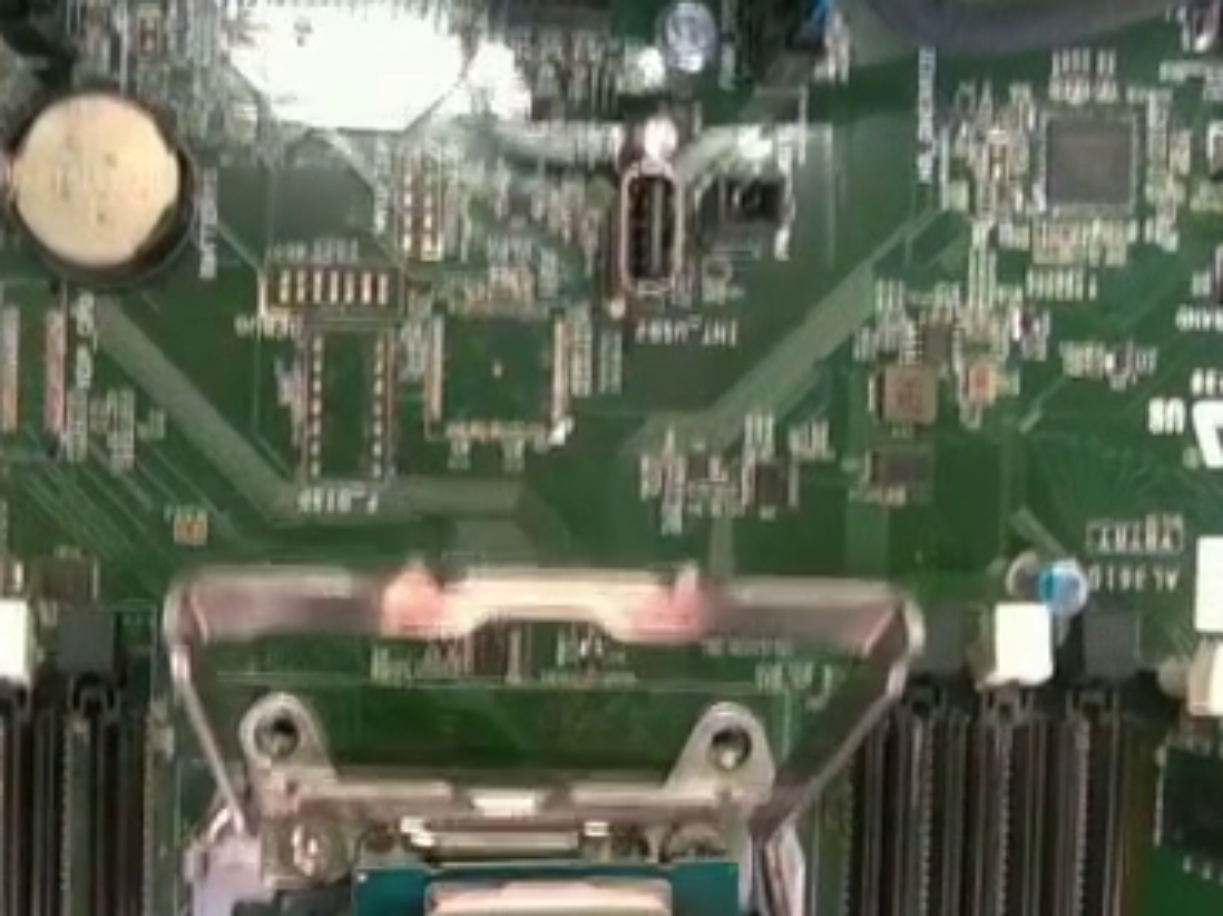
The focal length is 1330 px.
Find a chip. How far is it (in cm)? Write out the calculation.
Position in the image: (1091, 155)
Endpoints: (1048, 159), (1135, 164)
Size in the image = sqrt((1135 - 1048)^2 + (164 - 159)^2) = 87 px
True size ≈ 1.1 cm
Distance = focal length * true size / size in the image = 1330 * 1.1 / 87 = 16.8 cm
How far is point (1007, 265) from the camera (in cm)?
16.6
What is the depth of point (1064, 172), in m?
0.17
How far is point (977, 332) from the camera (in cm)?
16.6
